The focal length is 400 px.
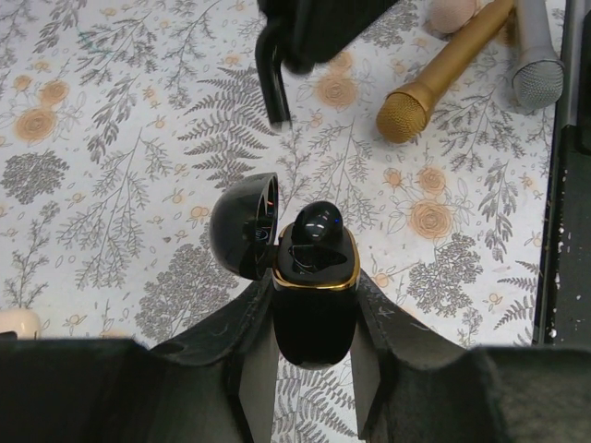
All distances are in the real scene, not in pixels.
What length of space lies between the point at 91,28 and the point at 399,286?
17.52 inches

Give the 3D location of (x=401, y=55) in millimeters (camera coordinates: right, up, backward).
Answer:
(120, 188, -443)

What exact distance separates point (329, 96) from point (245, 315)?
1.213 feet

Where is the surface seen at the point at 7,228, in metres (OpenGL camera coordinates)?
(-0.268, -0.007, -0.385)

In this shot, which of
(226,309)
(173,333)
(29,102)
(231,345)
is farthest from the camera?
(29,102)

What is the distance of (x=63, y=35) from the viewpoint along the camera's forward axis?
0.465 metres

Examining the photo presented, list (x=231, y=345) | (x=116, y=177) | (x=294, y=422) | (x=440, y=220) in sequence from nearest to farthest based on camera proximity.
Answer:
(x=231, y=345)
(x=294, y=422)
(x=440, y=220)
(x=116, y=177)

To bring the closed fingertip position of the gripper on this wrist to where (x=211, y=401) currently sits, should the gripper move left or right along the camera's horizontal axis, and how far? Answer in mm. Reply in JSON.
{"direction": "left", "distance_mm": 19}

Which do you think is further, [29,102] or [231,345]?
[29,102]

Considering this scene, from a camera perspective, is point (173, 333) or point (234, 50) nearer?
point (173, 333)

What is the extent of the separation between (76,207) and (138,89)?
0.143 metres

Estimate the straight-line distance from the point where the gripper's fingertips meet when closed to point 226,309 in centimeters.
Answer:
5.5

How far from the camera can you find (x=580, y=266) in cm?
35.2

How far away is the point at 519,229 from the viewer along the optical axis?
1.207 ft

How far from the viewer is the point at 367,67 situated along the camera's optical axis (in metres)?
0.438

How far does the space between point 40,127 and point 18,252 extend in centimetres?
13.3

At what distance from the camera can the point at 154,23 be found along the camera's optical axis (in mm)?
468

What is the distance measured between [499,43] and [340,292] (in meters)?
0.474

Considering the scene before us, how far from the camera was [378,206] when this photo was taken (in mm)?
381

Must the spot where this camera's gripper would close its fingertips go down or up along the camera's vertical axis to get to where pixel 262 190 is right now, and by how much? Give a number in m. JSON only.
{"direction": "up", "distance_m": 0.029}

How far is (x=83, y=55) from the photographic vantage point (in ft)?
1.491

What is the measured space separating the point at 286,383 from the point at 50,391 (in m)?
0.321

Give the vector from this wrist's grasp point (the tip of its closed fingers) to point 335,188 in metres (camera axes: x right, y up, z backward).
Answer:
(0.032, 0.052, -0.239)

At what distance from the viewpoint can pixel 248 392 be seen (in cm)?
7.9

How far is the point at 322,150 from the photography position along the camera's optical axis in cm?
40.3

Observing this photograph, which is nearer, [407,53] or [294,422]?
[294,422]

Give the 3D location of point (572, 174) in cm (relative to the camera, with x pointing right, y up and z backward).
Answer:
(28.3, 4.8, -38.4)
